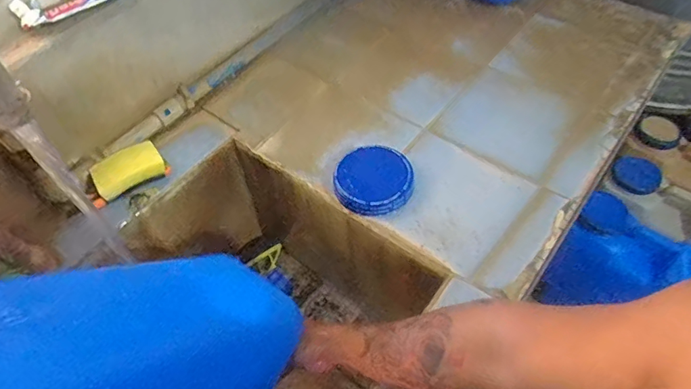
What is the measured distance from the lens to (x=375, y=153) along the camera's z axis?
0.706m

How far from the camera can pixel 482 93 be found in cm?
81.6

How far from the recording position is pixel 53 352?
0.615m

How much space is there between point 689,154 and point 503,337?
45.56 inches

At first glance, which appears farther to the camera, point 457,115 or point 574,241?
point 574,241

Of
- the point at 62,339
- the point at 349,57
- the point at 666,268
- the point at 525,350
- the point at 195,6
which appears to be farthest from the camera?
the point at 666,268

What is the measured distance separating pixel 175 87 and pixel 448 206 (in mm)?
490

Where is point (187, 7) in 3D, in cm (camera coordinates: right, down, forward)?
(-25.0, -29.5, 75.4)

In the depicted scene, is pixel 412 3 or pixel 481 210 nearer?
pixel 481 210

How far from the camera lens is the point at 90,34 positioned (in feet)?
2.143

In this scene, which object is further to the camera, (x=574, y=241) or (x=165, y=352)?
(x=574, y=241)

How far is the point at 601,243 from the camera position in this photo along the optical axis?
1152 mm

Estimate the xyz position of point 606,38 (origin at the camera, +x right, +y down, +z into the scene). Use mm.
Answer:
(463, -277, 857)

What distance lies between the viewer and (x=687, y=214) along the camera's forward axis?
3.891ft

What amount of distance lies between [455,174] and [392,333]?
0.964ft

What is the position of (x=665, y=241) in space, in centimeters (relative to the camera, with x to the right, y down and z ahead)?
(76.5, 11.4, 114.7)

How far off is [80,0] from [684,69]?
4.524 ft

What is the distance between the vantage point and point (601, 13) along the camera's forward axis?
0.878 metres

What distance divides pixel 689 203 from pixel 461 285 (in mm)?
925

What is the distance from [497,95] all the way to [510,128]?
60mm

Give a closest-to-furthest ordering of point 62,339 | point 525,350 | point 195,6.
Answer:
point 525,350 < point 62,339 < point 195,6

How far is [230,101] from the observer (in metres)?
0.874

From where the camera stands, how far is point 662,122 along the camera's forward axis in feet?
4.461
